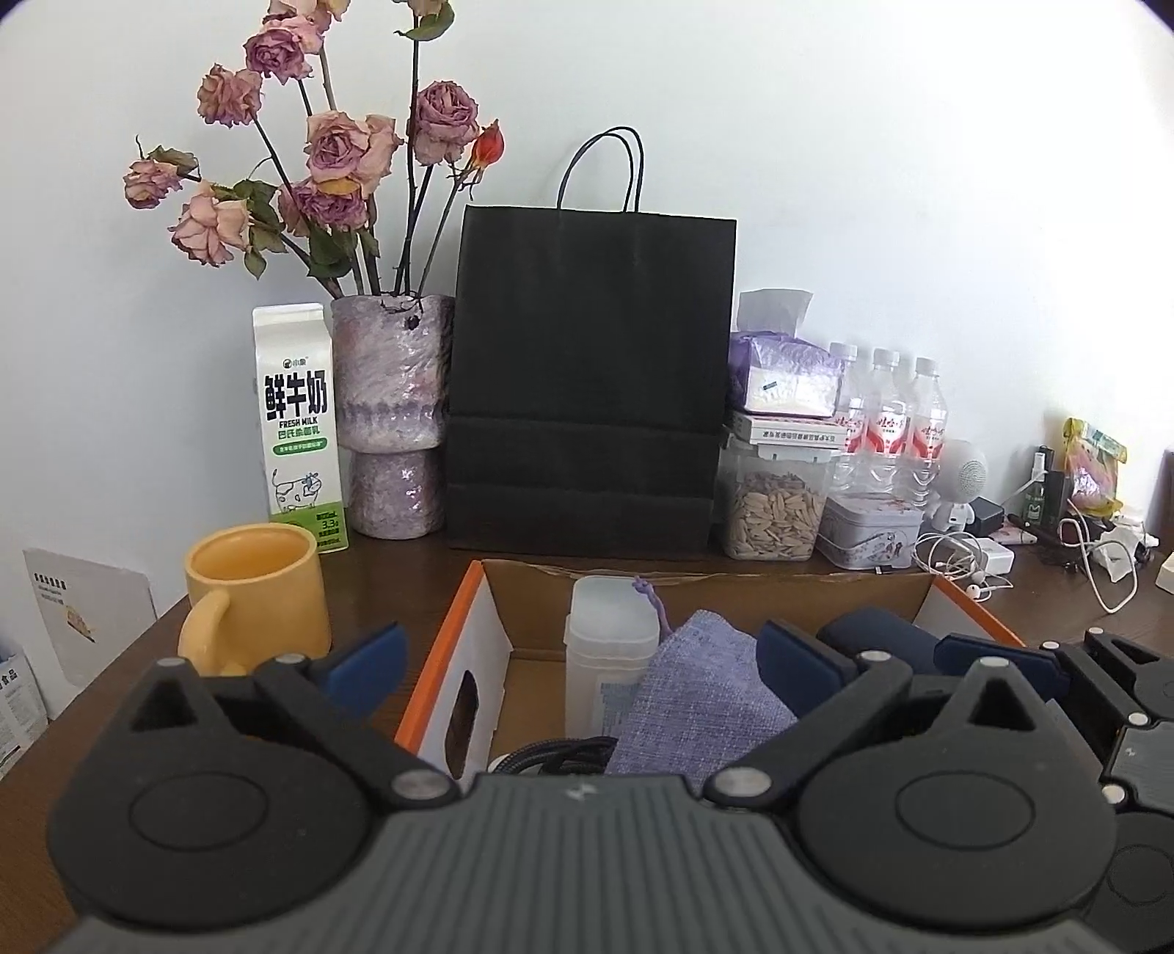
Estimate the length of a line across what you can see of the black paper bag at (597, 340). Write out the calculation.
Actual size ~ 25.0 cm
Opposite edges: (453, 331), (727, 349)
Apparent size = sqrt((727 - 453)**2 + (349 - 331)**2) = 275 px
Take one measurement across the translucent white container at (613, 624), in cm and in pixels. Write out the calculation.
Actual size ~ 3.9 cm
Opposite edges: (566, 657), (651, 657)
Apparent size = 651 - 566 = 85 px
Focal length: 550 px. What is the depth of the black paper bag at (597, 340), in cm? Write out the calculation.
Depth = focal length * actual size / apparent size = 550 * 25.0 / 275 = 50.0 cm
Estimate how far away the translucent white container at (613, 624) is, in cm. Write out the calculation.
Depth = focal length * actual size / apparent size = 550 * 3.9 / 85 = 25.2 cm
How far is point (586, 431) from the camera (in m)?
0.503
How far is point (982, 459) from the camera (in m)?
0.567
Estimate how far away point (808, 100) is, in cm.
49.7
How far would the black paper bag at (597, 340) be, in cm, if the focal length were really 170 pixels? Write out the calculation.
Depth = focal length * actual size / apparent size = 170 * 25.0 / 275 = 15.5 cm
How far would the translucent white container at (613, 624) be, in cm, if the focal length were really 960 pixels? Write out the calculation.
Depth = focal length * actual size / apparent size = 960 * 3.9 / 85 = 44.0 cm
